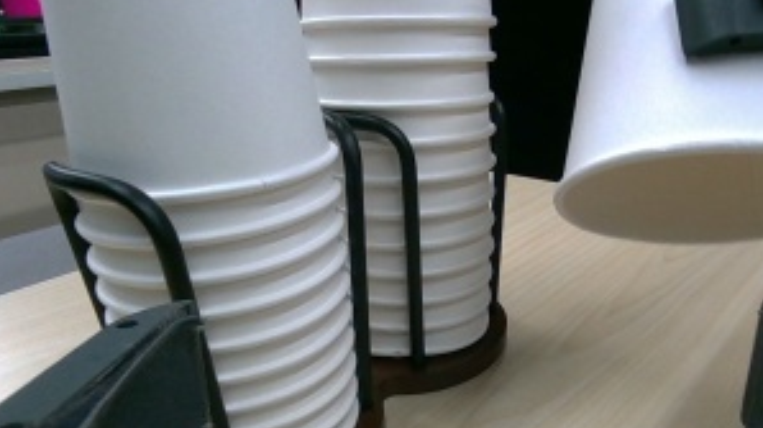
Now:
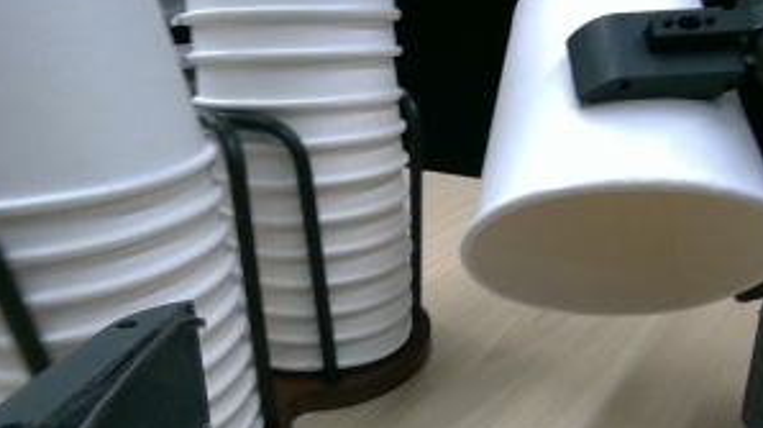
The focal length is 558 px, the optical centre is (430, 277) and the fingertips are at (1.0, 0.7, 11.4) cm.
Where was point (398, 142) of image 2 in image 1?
[487, 144]
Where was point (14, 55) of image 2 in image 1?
[193, 60]
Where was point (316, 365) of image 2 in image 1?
[403, 351]
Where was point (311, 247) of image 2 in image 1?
[409, 239]
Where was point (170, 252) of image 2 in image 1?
[300, 240]
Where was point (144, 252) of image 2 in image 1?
[280, 239]
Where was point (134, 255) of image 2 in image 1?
[273, 241]
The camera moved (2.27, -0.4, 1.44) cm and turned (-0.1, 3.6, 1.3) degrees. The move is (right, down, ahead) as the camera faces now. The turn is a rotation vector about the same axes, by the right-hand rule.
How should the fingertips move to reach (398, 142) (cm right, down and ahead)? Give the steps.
Same point in image 1: (487, 144)
Lens distortion: small
Without the rotation = (487, 144) rotated by (0.1, -3.6, -1.3) degrees = (449, 143)
Parallax in x = 449 − 398 = 51 px
Pixels from centre = 449 − 430 = 19 px
Depth = (focal length × move right − pixels from centre × move ahead) ÷ parallax = (558 × 2.27 − 19 × 1.44) ÷ 51 = (1266.66 − 27.36) ÷ 51 = 1239.3 ÷ 51 = 24.3 cm
Right of the camera = (x − centre x) × depth ÷ focal length = (398 − 430) × 24.3 ÷ 558 = -1.4 cm
Down from the camera = (y − centre y) × depth ÷ focal length = (142 − 277) × 24.3 ÷ 558 = -5.9 cm
Offset = (right, down, depth) − fingertips = (-1.4, -5.9, 24.3) − (1.0, 0.7, 11.4) = (-2.4, -6.6, 12.9) cm
Would the fingertips close on that exact spot? no
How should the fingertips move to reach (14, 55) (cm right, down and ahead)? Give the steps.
Same point in image 1: (193, 60)
Lens distortion: small
Without the rotation = (193, 60) rotated by (0.1, -3.6, -1.3) degrees = (145, 58)
Parallax in x = 145 − 14 = 131 px
Pixels from centre = 145 − 430 = -285 px
Depth = (focal length × move right − pixels from centre × move ahead) ÷ parallax = (558 × 2.27 − (-285) × 1.44) ÷ 131 = (1266.66 − (-410.4)) ÷ 131 = 1677.06 ÷ 131 = 12.8 cm
Right of the camera ≈ -9.7 cm
Down from the camera ≈ -5.2 cm
Offset = (right, down, depth) − fingertips = (-9.7, -5.2, 12.8) − (1.0, 0.7, 11.4) = (-10.7, -5.9, 1.4) cm
Would the fingertips close on that exact spot? no
